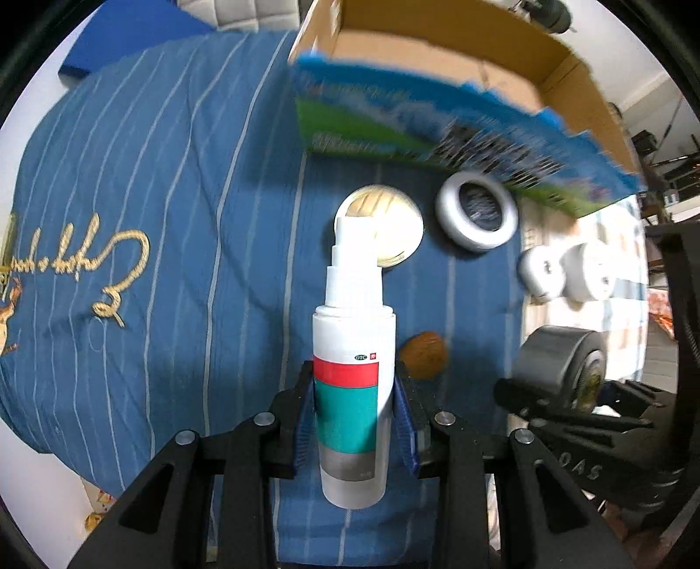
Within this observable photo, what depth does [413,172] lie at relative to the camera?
0.235m

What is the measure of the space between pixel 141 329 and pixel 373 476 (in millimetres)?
248

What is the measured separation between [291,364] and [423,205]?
0.607 ft

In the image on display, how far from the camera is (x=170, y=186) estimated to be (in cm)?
21.6

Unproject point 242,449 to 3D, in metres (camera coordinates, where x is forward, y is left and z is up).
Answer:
(0.063, 0.031, -0.043)

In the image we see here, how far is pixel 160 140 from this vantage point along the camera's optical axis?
21.6cm

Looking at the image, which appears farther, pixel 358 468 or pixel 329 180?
pixel 329 180

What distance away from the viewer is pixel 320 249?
22.6cm

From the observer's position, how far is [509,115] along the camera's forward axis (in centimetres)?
11.2

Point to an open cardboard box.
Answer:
(437, 47)

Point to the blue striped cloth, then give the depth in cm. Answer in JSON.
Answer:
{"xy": [174, 218], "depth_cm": 21.6}

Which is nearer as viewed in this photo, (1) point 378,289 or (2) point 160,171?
(1) point 378,289

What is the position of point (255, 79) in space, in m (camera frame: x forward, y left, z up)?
(0.231, 0.117, 0.266)

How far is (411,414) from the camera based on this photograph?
84 millimetres

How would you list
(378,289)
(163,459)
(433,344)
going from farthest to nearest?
(433,344) → (378,289) → (163,459)

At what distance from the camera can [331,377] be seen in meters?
0.096

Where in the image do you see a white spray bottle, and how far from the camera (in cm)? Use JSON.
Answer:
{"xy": [350, 394], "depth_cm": 9.5}

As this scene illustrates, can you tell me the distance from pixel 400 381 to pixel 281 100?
29.8 centimetres

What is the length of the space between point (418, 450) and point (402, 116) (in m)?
0.177

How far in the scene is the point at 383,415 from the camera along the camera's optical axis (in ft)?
0.331
